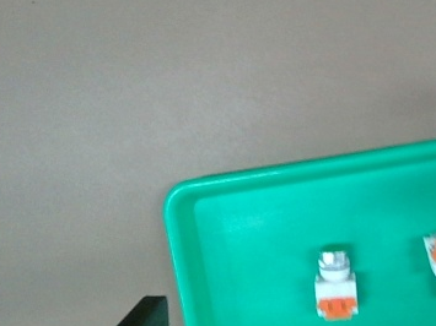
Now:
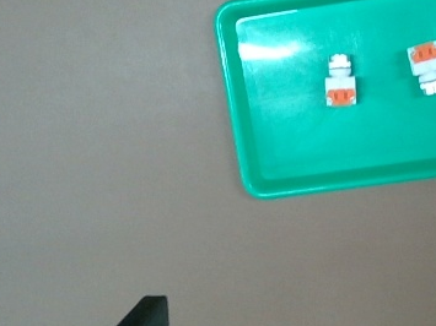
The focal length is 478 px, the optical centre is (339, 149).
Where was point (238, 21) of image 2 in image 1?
[197, 203]
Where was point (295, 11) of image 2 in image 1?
[273, 189]
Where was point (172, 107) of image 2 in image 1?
[108, 315]
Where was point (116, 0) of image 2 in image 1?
[32, 177]
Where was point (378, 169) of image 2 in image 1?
out of view
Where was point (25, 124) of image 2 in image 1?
out of view
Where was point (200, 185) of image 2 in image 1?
out of view
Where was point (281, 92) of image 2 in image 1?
[257, 294]
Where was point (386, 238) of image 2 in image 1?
out of view
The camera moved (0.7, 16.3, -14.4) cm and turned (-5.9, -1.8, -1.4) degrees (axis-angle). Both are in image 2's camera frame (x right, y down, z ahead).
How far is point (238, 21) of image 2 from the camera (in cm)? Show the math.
In image 1: (197, 203)
Lens distortion: small
Corrected for the turn = (197, 203) rotated by (5.9, 1.8, 1.4) degrees = (213, 150)
Parallax in y = 150 − 21 = 129 px
Pixels from centre = 150 − 149 = 1 px
Depth = (focal length × move down − pixels from centre × move ahead) ÷ parallax = (478 × 16.3 − 1 × (-14.4)) ÷ 129 = (7791.4 − (-14.4)) ÷ 129 = 7805.8 ÷ 129 = 60.5 cm
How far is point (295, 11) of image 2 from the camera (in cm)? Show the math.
In image 1: (273, 189)
Lens distortion: small
Corrected for the turn = (273, 189) rotated by (5.9, 1.8, 1.4) degrees = (288, 138)
Parallax in y = 138 − 11 = 127 px
Pixels from centre = 138 − 149 = -11 px
Depth = (focal length × move down − pixels from centre × move ahead) ÷ parallax = (478 × 16.3 − (-11) × (-14.4)) ÷ 127 = (7791.4 − 158.4) ÷ 127 = 7633 ÷ 127 = 60.1 cm
